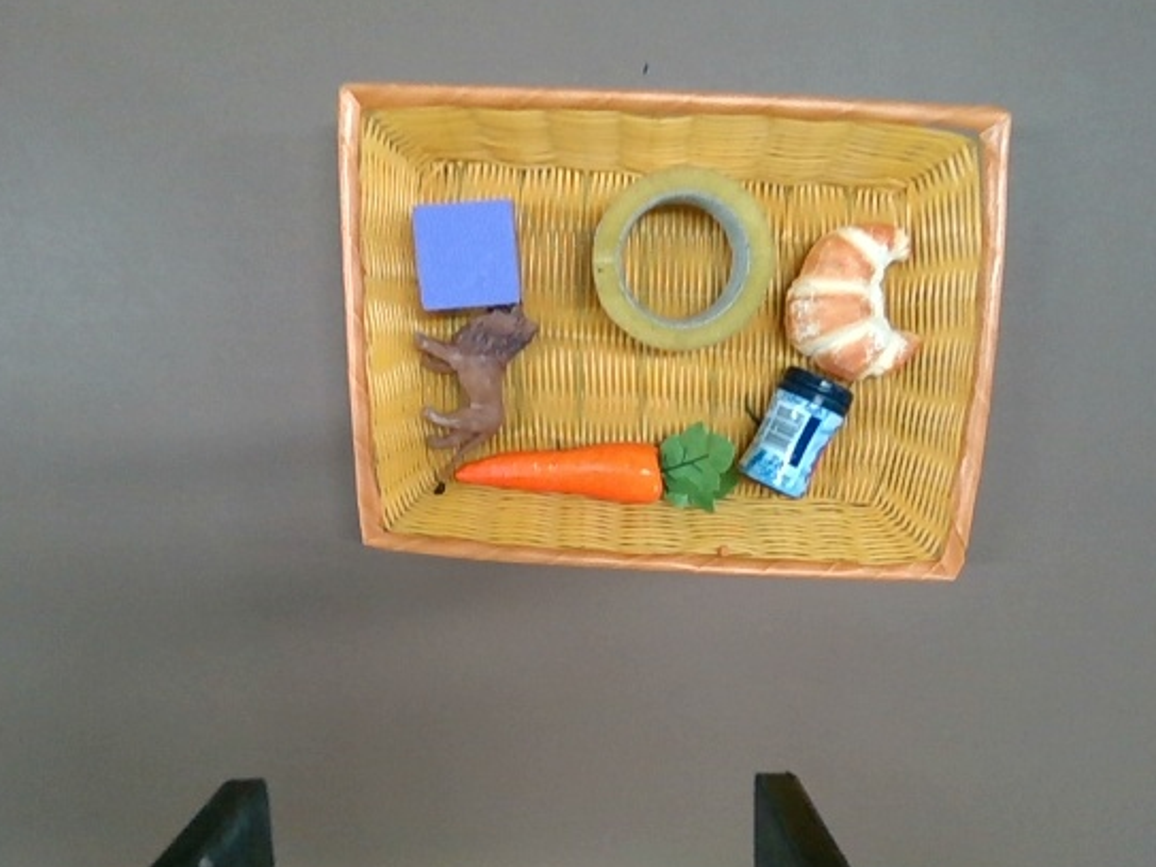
Prompt: If only the right half of the picture were blacked out, would the tan bun-like toy be mostly blacked out too?
Response: Yes

Prompt: If each were laid down on its own shelf, which would need the shorter shelf, the brown basket located at (827, 165) or the tape?
Response: The tape

Prompt: Turning the picture 90 degrees anticlockwise into portrait, which half would hold the brown basket located at (827, 165), the top or bottom?
Response: Top

Prompt: From one position equally far from both, which of the small bottle located at (807, 410) or the brown basket located at (827, 165) would only fit entirely in the frame at a wider zoom?
Response: The brown basket

Prompt: Would taping a card over the right half of the image leave the brown basket located at (827, 165) mostly uncovered?
Response: No

